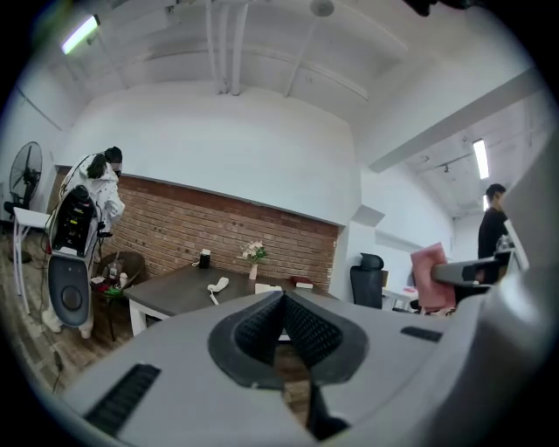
Operator: Tell me which of the point at (193, 144) and the point at (203, 291) is more distant from the lens.
Robot: the point at (193, 144)
Operator: Guess how far the point at (251, 176) is from the lens. [cm]
Robot: 115.5 centimeters
Operator: How far is it from the point at (162, 214) over to the point at (287, 158) in cm?
Robot: 139.3 centimeters
Operator: How far does the camera sit from the point at (287, 158) in cm?
Robot: 126.7 centimeters
Operator: How far back from the lens is the point at (197, 231) in cm?
Robot: 111.2 centimeters
Operator: How far does the camera sit from the point at (376, 263) in cm?
Robot: 116.9 centimeters
